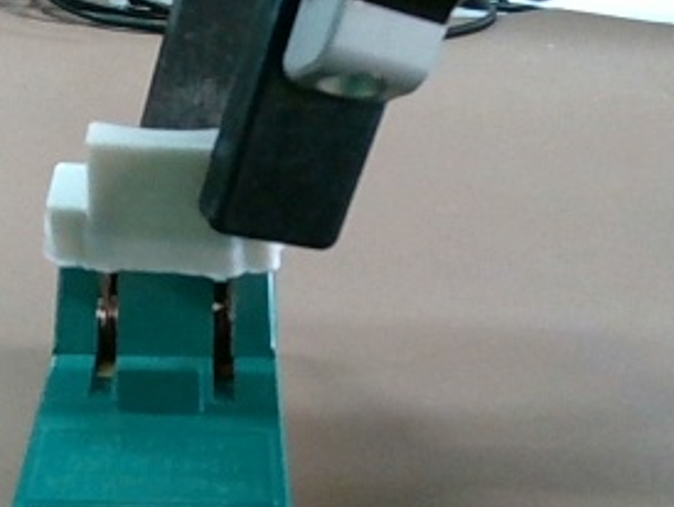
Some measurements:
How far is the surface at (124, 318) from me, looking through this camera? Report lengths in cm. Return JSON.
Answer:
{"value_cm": 17.1}
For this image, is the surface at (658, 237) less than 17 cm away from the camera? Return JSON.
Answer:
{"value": false}
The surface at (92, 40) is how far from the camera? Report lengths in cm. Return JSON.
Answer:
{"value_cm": 49.9}
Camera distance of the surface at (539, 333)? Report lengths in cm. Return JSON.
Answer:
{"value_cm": 26.1}
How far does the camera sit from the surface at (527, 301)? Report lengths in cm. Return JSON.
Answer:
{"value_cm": 27.8}
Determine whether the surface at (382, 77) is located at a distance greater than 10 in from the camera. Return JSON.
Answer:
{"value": false}
